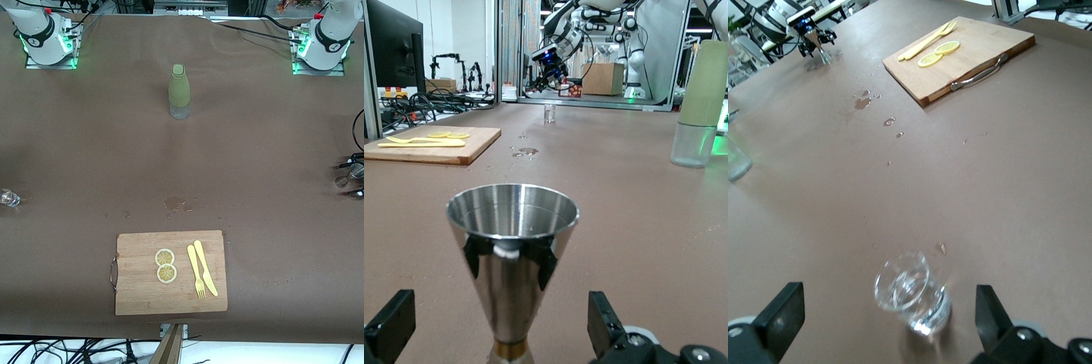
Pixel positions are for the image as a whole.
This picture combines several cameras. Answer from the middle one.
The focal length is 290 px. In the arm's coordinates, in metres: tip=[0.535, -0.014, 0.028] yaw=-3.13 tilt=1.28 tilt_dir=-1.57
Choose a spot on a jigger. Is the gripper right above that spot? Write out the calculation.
Jigger: pixel (512, 250)
Going straight down, the gripper lands at: (503, 353)
Gap right in the picture ≈ 0.006 m
Gap up in the picture ≈ -0.054 m, after correcting for the viewing angle (in raw pixels, the point is above the landing spot)
Picture right, in the arm's axes = (cos(yaw), sin(yaw)) = (cos(-3.13), sin(-3.13)) = (-1.000, -0.012)
Picture up, in the arm's axes = (-sin(yaw), cos(yaw)) = (0.012, -1.000)
Move = gap right × picture right + gap up × picture up = 0.006 × (-1.000, -0.012) + (-0.054) × (0.012, -1.000) = (-0.007, 0.054) m
Goal = tip + move = (0.535, -0.014) + (-0.007, 0.054) = (0.528, 0.040) m
Length of the move = √((-0.007)² + 0.054²) = 0.054 m
Lined up (within 0.02 m)? 0.054 ≥ 0.02, so no
